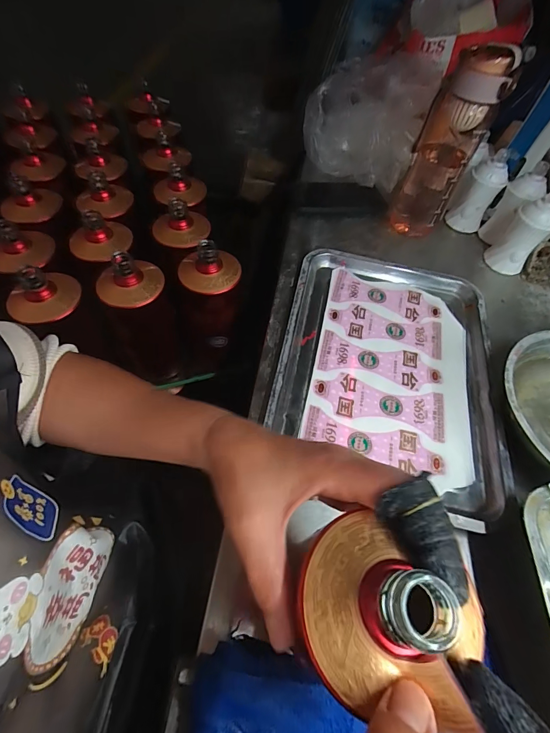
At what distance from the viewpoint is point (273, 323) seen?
45.2 centimetres

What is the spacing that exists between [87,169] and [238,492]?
2.007 ft

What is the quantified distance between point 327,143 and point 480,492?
64.9cm

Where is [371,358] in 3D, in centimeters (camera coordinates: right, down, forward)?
(12.1, -1.0, 44.0)

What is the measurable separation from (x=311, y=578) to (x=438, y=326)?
40.9 centimetres

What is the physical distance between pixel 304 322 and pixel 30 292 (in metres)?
0.323

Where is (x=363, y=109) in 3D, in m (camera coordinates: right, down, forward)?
(0.159, -0.461, 0.629)

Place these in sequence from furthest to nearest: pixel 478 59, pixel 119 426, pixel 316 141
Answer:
pixel 316 141, pixel 478 59, pixel 119 426

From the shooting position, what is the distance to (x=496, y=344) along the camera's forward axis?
1.483ft

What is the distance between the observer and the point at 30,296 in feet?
1.323

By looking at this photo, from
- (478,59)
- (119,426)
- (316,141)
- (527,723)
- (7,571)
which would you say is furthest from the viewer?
(316,141)

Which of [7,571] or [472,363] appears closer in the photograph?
[7,571]

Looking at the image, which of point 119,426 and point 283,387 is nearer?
point 119,426

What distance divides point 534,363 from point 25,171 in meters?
0.795

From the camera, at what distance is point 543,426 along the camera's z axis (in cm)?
40.7

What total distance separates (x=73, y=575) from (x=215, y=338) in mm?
336

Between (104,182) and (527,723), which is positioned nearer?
(527,723)

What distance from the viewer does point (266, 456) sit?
20.0 centimetres

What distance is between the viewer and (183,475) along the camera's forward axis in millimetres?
378

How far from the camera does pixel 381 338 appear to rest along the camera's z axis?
462 mm

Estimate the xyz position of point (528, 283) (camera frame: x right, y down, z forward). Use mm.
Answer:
(397, -130, 550)

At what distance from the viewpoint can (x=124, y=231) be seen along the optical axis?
493mm

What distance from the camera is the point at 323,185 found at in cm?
63.8
